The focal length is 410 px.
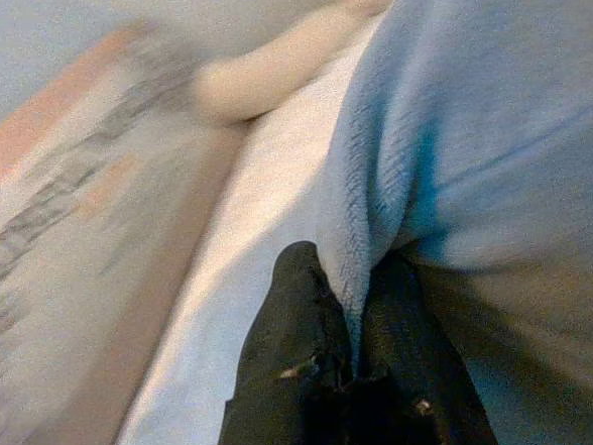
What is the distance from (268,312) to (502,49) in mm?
61

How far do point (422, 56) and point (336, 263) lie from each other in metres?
0.039

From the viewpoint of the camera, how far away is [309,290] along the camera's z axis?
2.87 inches

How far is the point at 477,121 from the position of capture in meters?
0.069

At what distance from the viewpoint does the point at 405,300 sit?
2.59 inches

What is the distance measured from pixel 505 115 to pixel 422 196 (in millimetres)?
19

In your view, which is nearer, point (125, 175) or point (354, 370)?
point (354, 370)

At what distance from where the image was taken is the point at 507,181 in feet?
0.223

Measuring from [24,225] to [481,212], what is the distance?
0.763 meters

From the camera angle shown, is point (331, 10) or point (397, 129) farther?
point (331, 10)

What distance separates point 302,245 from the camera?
0.310ft

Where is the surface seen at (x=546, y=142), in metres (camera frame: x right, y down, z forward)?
(0.041, -0.013, 0.065)

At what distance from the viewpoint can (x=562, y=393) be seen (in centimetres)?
7.9

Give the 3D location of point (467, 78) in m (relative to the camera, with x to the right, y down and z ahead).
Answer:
(0.029, -0.025, 0.068)

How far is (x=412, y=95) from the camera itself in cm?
7.0

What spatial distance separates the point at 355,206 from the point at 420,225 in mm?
15

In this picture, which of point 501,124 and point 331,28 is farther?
point 331,28

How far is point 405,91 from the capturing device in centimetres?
7.0

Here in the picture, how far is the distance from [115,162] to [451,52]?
84.3 centimetres

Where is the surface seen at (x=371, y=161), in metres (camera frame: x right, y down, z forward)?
(0.013, -0.010, 0.070)

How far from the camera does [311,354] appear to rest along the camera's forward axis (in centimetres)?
6.2
